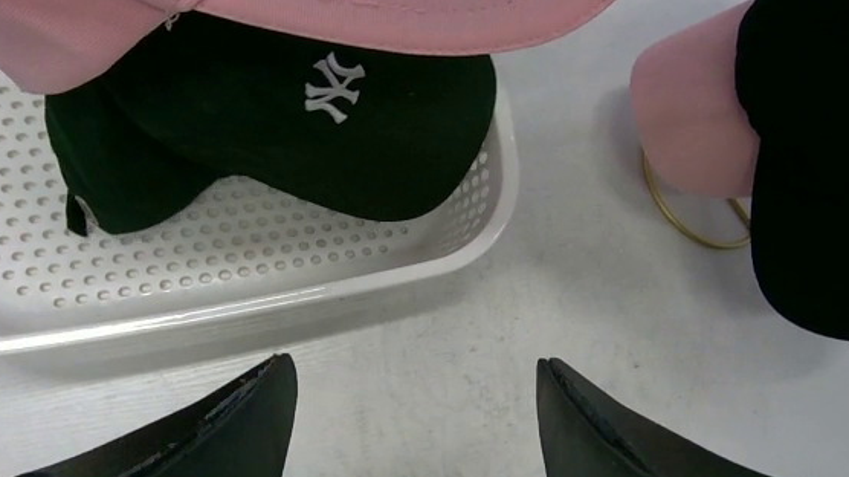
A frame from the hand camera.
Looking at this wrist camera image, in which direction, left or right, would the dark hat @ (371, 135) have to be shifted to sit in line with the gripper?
Right

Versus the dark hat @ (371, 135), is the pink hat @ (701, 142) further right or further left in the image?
Right

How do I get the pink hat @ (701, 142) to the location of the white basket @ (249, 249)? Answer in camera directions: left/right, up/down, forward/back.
Left: 30.6 centimeters / down: 7.5 centimeters / back: 1.7 centimeters

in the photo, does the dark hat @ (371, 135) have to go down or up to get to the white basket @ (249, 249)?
Down

